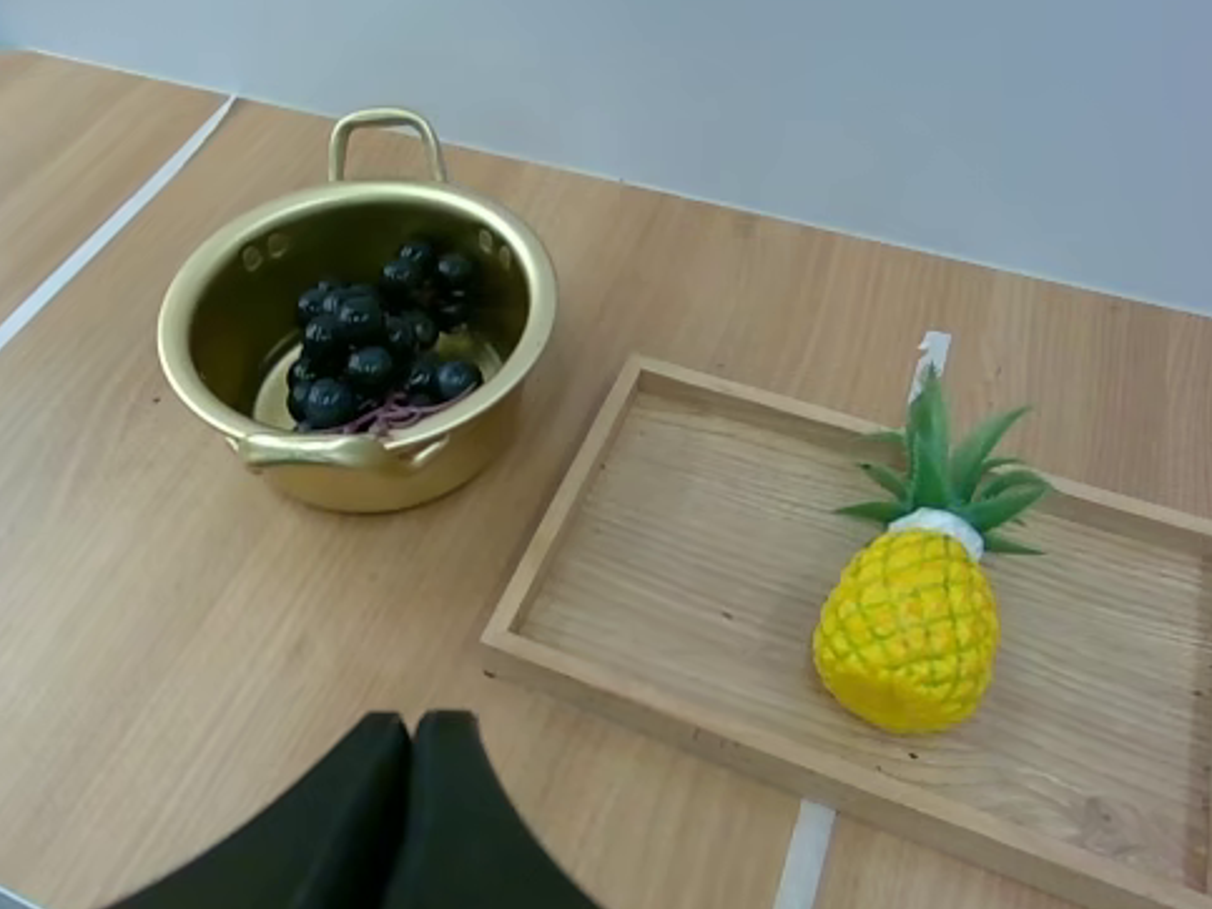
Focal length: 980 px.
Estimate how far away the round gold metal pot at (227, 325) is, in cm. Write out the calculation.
Actual size ≈ 16.1 cm
Edge pixels: (256, 210), (493, 459)
Size in the image = √((493 - 256)² + (459 - 210)²) = 344 px
Depth = focal length · actual size / size in the image = 980 · 16.1 / 344 = 45.9 cm
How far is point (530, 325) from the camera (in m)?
0.394
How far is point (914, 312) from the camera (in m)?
0.485
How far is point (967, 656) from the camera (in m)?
0.309
